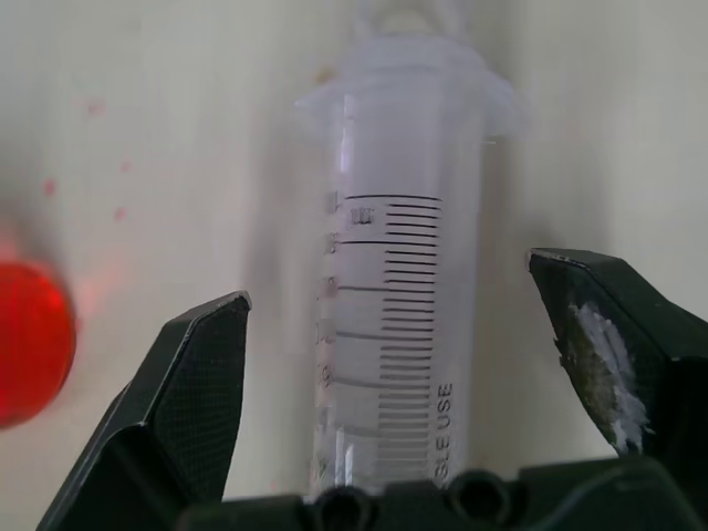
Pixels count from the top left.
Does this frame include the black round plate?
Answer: No.
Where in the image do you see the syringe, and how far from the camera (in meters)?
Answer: (x=393, y=321), 0.087 m
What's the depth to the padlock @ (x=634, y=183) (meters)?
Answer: I can't see the padlock here.
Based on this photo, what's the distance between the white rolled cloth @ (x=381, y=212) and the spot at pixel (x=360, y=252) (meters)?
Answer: This image doesn't seem to have a white rolled cloth in it.
